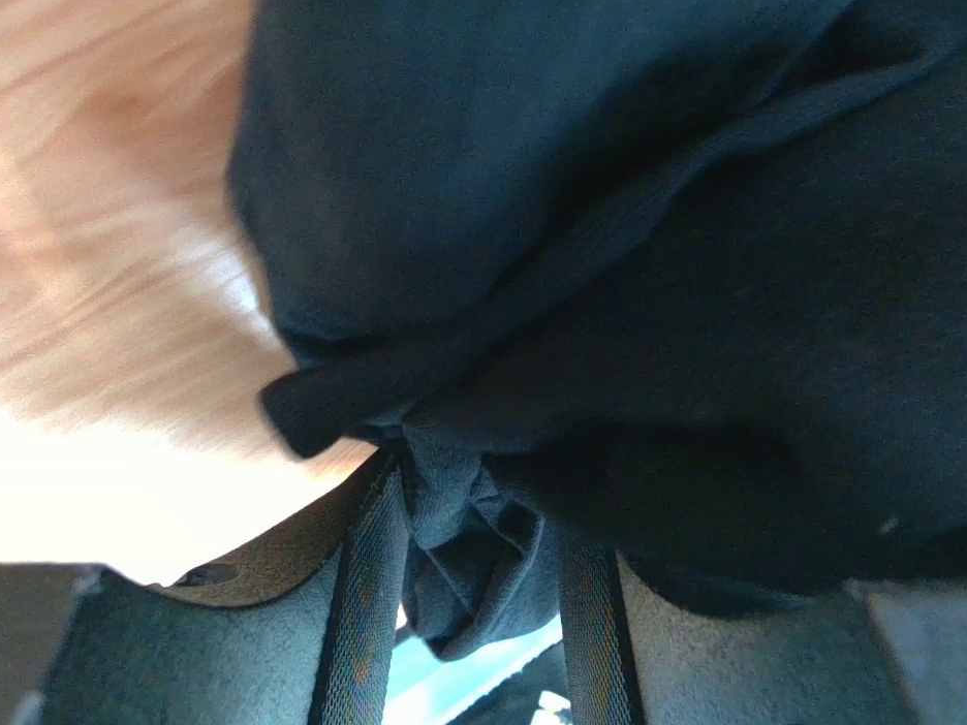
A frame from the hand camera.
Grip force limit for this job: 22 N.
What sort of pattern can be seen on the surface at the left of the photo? It has streaky lines that look like wood grain.
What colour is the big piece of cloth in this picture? The cloth is a very dark navy, close to black.
For alignment with the spot at [683, 260], would you move the gripper left or right? right
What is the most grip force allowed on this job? The grip force limit is 22 N.
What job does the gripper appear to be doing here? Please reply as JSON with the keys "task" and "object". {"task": "gripping or handling fabric", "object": "dark cloth"}
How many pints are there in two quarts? Four pints
